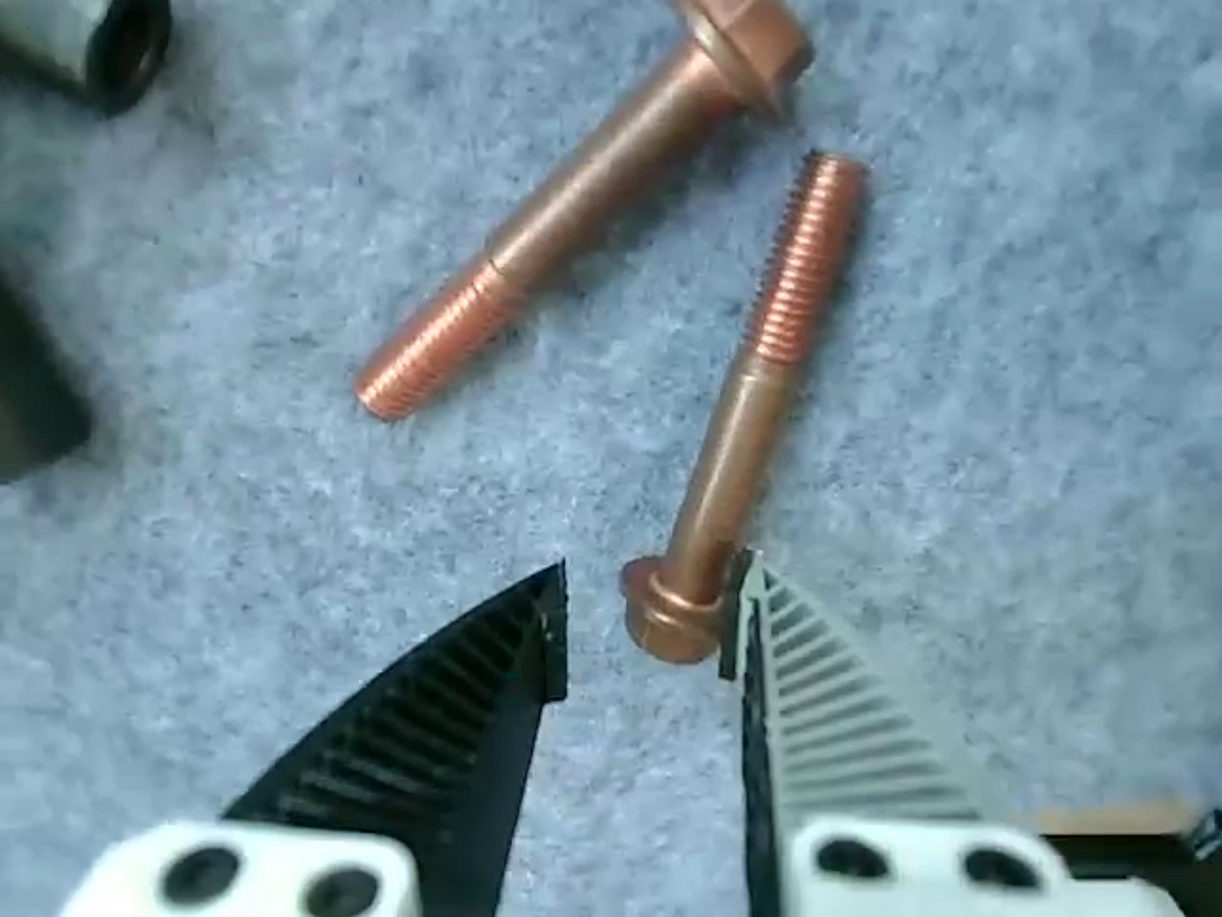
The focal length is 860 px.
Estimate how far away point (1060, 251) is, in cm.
11.5
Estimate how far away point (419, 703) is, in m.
0.10
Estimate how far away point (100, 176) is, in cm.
11.0
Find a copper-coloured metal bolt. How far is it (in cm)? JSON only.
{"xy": [737, 440], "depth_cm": 12.0}
